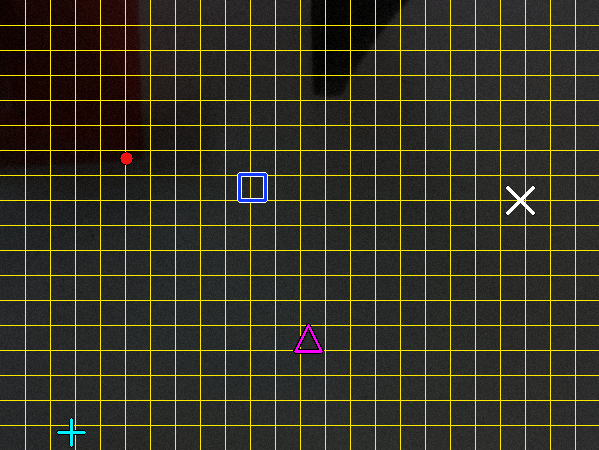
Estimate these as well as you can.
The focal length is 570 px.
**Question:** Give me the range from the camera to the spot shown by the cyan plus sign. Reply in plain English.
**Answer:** Looks like 14.5 cm.

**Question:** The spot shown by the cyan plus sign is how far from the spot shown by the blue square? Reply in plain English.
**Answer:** Around 7.6 cm.

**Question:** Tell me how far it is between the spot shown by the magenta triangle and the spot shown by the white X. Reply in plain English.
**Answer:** 5.8 cm

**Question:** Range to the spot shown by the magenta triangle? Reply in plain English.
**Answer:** 13.7 cm from the camera.

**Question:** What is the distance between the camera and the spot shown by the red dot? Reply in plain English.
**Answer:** About 14.1 cm.

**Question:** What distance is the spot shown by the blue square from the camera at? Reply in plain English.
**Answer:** Maybe 13.9 cm.

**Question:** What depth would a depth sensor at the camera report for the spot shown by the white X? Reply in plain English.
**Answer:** I'd say 13.1 cm.

